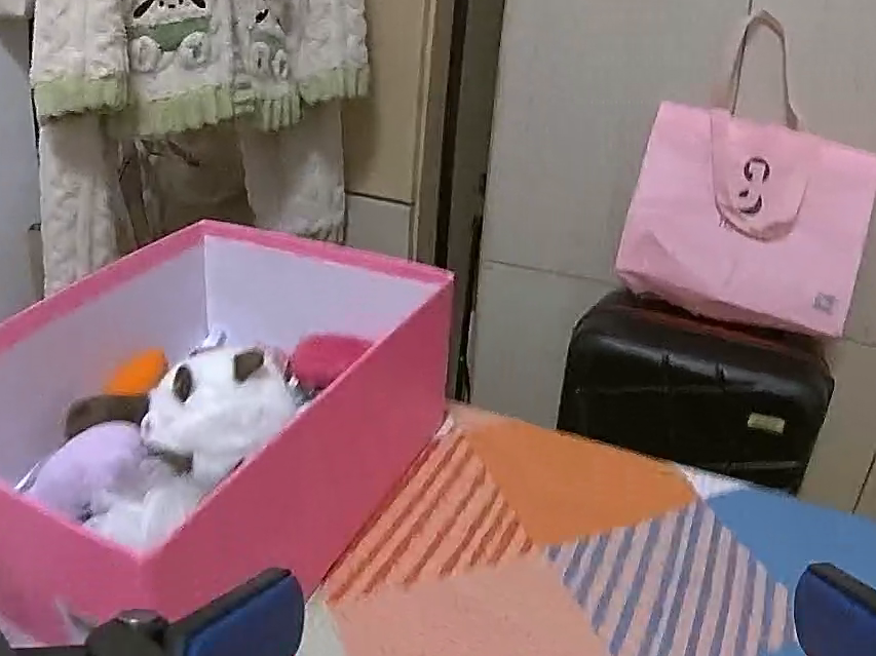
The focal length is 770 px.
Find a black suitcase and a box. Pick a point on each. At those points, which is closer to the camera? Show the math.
Black suitcase: pixel (693, 388), depth ≈ 97.0 cm
Box: pixel (313, 429), depth ≈ 32.9 cm
Compare the depths: 32.9 < 97.0
Closer: box
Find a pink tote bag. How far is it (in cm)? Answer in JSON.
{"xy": [750, 224], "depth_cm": 95.9}
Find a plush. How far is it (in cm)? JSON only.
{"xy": [216, 409], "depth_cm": 36.4}
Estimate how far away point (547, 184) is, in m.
1.129
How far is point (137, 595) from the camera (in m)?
0.237
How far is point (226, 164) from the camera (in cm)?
132.6
